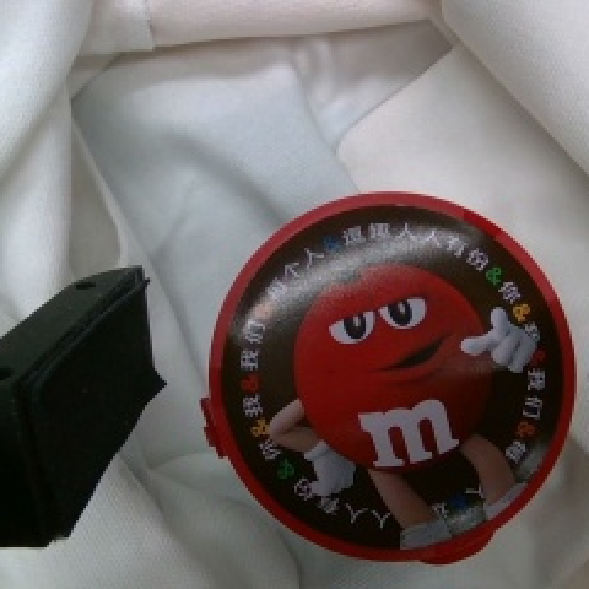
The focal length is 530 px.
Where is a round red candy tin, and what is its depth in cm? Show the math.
Position in the image: (386, 406)
Edge pixels: (263, 247), (521, 505)
Size in the image = √((521 − 263)² + (505 − 247)²) = 365 px
Physical size ≈ 5.8 cm
Depth = focal length × physical size ÷ size in the image = 530 × 5.8 ÷ 365 = 8.4 cm
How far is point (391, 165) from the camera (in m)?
0.174
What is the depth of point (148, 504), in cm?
11.8
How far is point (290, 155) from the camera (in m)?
0.173
